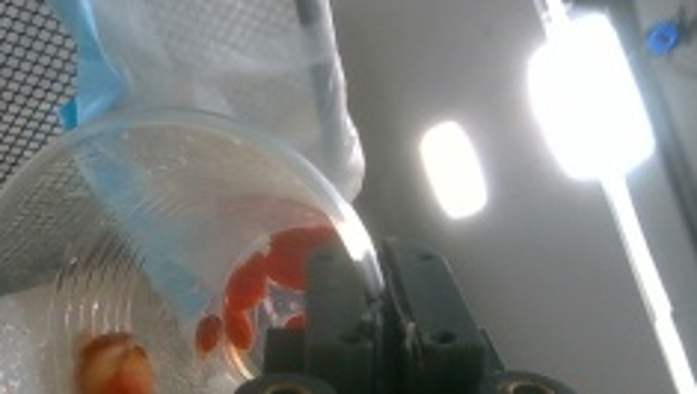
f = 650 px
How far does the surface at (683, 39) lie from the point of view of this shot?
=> Approximately 197cm.
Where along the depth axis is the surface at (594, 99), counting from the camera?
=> Looks like 217cm.
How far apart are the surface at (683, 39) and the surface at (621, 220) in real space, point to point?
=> It comes to 59cm.
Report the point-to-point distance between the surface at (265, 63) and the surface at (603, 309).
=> My estimate is 245cm.
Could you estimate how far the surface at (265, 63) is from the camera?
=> 19cm or so.
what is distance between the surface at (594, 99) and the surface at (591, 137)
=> About 13cm apart.
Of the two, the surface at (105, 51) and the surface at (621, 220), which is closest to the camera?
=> Closer: the surface at (105, 51)
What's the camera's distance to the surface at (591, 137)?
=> It's roughly 220cm from the lens.
